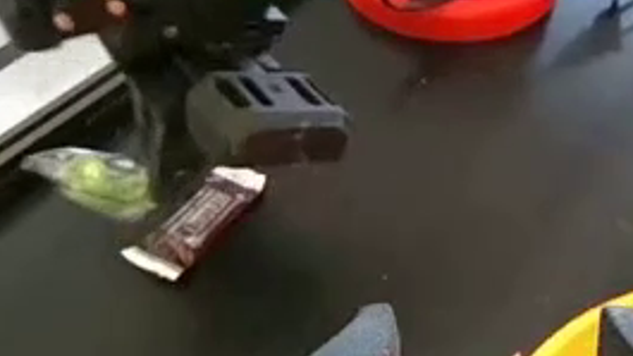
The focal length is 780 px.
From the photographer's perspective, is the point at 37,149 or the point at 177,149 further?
the point at 37,149

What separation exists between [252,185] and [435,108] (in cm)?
11.7

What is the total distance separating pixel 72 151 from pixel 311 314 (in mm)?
160

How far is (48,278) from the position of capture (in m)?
0.388

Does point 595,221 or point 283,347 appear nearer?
point 283,347

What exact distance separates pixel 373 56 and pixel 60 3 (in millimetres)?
237

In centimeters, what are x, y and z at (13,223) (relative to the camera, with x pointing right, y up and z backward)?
(-15.4, -2.4, -41.5)

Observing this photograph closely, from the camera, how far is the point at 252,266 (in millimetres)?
381

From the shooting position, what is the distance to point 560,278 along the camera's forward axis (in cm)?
35.9

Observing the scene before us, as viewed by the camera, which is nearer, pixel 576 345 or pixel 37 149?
pixel 576 345

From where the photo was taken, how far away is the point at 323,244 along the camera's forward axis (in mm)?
386

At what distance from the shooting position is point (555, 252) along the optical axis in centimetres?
36.9

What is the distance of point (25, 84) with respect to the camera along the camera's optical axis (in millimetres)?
1813

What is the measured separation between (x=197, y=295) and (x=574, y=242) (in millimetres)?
185

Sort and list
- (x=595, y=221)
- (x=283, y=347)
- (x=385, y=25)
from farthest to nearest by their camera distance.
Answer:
(x=385, y=25) → (x=595, y=221) → (x=283, y=347)

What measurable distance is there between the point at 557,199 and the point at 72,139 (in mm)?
266

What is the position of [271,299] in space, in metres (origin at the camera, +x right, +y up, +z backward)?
(-0.020, -0.057, -0.366)

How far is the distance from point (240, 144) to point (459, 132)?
192mm

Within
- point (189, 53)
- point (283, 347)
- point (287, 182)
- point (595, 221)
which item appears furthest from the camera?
point (287, 182)

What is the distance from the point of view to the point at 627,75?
45.1 centimetres

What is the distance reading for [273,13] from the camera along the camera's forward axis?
1.099ft

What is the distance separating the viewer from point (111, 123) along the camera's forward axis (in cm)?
45.7

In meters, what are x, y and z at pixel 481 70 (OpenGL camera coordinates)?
(0.101, 0.065, -0.465)
